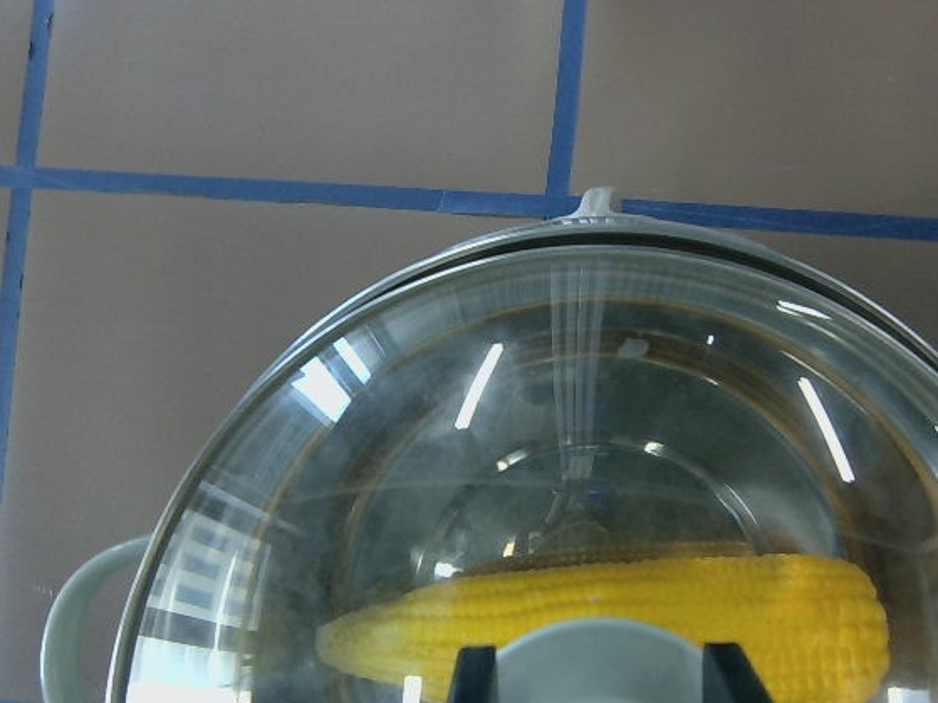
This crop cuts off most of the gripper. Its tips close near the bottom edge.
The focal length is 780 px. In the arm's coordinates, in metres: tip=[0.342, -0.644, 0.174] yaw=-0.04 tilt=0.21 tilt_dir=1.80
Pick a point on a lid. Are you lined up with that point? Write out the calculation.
Lid: pixel (594, 411)
Spot straight below the gripper: (599, 688)
Offset right in the image: about 0.000 m
Offset up in the image: about 0.067 m
Image right, in the arm's axes = (cos(yaw), sin(yaw)) = (cos(-0.04), sin(-0.04)) = (0.999, -0.040)
Image up, in the arm's axes = (-sin(yaw), cos(yaw)) = (0.040, 0.999)
Move = offset right * image right + offset up * image up = 0.000 * (0.999, -0.040) + 0.067 * (0.040, 0.999) = (0.003, 0.067) m
New position = tip + move = (0.342, -0.644) + (0.003, 0.067) = (0.345, -0.577) m
Distance to move = sqrt(0.003^2 + 0.067^2) = 0.067 m
Lined up (within 0.02 m)? 0.067 >= 0.02, so no
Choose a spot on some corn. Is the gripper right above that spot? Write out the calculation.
Corn: pixel (807, 619)
Spot straight below the gripper: (599, 688)
Offset right in the image: about 0.062 m
Offset up in the image: about 0.000 m
Image right, in the arm's axes = (cos(yaw), sin(yaw)) = (cos(-0.04), sin(-0.04)) = (0.999, -0.040)
Image up, in the arm's axes = (-sin(yaw), cos(yaw)) = (0.040, 0.999)
Move = offset right * image right + offset up * image up = 0.062 * (0.999, -0.040) + 0.000 * (0.040, 0.999) = (0.062, -0.002) m
New position = tip + move = (0.342, -0.644) + (0.062, -0.002) = (0.404, -0.646) m
Distance to move = sqrt(0.062^2 + (-0.002)^2) = 0.062 m
Lined up (within 0.02 m)? 0.062 >= 0.02, so no
